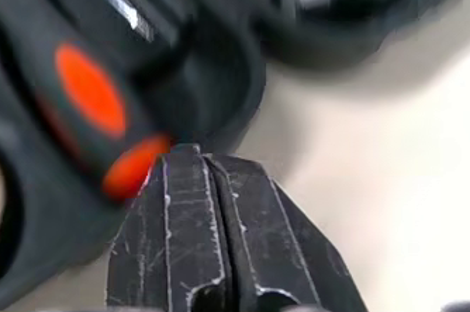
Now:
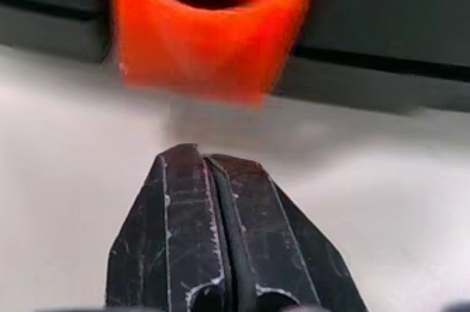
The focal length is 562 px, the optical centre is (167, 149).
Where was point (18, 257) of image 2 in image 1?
out of view
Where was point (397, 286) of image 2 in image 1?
out of view
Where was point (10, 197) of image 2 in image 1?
out of view
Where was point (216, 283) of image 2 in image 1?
on the gripper
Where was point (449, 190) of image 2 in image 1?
out of view
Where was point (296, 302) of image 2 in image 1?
on the gripper
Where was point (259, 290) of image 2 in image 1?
on the gripper
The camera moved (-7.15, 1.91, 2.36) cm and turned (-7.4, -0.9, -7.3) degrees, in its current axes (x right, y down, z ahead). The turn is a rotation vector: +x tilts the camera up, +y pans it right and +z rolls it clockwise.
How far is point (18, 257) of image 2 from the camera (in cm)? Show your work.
Same point in image 1: out of view, so can't triangulate
Depth by eye ≈ 12.0 cm
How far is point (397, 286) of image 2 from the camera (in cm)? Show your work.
Same point in image 1: out of view, so can't triangulate
Depth by eye ≈ 11.9 cm
